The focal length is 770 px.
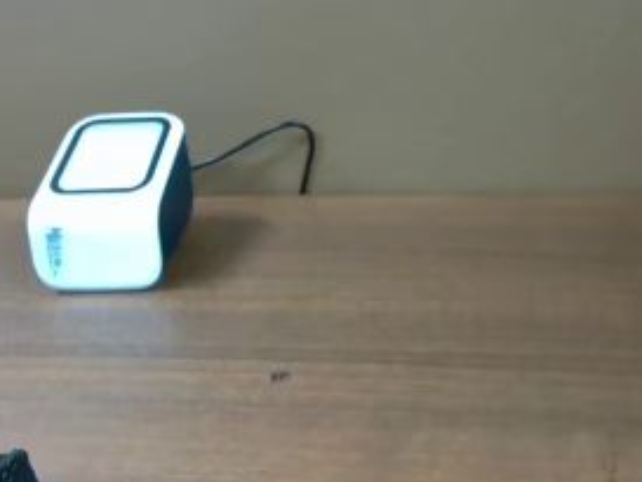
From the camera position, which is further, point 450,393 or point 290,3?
point 290,3

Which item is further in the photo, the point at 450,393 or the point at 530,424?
the point at 450,393

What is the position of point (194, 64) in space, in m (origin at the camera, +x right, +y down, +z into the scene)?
(-0.099, -0.142, 0.621)

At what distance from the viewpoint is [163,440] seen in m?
0.395

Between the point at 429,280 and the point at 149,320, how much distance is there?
181mm

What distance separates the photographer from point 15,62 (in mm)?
649

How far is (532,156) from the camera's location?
0.604 m

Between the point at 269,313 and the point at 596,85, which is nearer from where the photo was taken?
the point at 269,313

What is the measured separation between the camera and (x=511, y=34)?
0.560 meters

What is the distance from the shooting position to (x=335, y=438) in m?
0.381

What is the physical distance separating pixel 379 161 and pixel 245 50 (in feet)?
0.455

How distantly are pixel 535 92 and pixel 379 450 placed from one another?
0.330m

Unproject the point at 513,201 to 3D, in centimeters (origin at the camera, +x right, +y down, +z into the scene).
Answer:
(15.6, -3.2, 60.2)

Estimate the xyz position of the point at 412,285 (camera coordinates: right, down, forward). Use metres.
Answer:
(0.062, 0.029, 0.503)

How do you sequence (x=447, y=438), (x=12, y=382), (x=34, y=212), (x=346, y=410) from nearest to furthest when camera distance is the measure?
(x=447, y=438), (x=346, y=410), (x=12, y=382), (x=34, y=212)

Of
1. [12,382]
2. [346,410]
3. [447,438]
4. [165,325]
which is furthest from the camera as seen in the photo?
[165,325]

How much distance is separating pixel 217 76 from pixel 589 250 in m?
0.320

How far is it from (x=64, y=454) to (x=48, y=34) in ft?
1.219

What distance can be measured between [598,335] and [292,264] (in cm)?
21.6

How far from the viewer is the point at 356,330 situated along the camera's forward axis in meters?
0.464

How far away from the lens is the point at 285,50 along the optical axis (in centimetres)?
60.0

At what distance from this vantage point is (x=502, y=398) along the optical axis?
394 mm

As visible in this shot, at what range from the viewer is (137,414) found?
414mm
